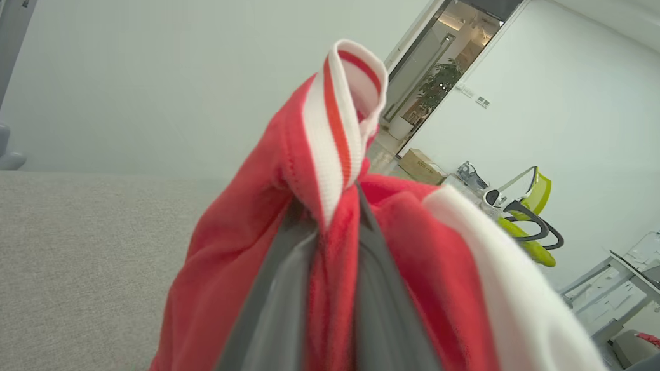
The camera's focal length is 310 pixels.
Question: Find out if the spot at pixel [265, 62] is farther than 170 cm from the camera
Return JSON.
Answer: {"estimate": false}

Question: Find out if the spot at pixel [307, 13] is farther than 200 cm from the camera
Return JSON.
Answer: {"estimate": false}

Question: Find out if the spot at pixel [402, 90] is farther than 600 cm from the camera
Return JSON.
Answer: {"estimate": false}

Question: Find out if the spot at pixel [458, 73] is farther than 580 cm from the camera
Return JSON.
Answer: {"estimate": false}

